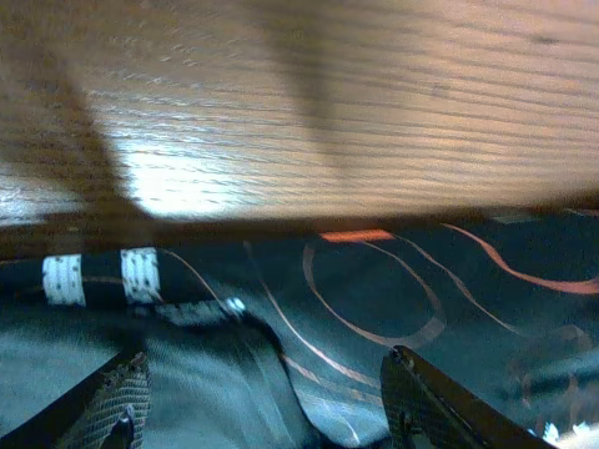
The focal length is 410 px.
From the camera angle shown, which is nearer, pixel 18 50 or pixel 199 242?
pixel 18 50

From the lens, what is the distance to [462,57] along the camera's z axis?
12.5 centimetres

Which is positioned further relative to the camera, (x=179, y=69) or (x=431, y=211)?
(x=431, y=211)

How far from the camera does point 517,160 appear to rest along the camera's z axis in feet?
0.51

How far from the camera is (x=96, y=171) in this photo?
0.325 feet

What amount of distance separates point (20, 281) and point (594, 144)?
8.09 inches

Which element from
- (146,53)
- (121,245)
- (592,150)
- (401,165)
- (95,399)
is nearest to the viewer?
(95,399)

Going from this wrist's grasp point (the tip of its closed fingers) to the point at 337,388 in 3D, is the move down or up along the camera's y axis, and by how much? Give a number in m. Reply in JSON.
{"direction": "down", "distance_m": 0.020}

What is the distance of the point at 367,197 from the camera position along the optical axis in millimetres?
137

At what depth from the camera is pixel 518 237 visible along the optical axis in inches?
6.46

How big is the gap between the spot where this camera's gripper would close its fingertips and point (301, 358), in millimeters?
37

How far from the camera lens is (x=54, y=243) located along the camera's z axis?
10.3cm

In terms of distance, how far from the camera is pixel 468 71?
0.13 metres

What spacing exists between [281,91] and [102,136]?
1.85 inches

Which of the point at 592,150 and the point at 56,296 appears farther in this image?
the point at 592,150

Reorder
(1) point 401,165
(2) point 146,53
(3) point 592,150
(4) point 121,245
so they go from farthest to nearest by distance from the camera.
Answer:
(3) point 592,150
(1) point 401,165
(4) point 121,245
(2) point 146,53

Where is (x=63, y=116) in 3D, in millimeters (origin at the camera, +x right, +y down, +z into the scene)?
(-55, -25, 90)

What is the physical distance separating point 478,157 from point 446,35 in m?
0.05

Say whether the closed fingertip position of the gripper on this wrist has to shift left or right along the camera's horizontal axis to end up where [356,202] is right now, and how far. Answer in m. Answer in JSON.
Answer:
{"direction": "right", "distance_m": 0.027}

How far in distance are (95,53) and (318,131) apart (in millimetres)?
61

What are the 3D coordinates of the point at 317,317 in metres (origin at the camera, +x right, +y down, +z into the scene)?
(0.005, 0.029, 0.128)

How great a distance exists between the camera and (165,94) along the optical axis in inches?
3.81

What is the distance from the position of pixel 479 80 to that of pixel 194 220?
9.8cm

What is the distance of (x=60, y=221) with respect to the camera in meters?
0.10

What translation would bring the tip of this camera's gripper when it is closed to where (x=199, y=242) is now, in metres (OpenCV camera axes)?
(-0.022, -0.029, 0.026)

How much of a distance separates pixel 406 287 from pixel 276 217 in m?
0.05

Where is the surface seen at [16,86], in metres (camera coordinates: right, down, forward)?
(-0.062, -0.030, 0.084)
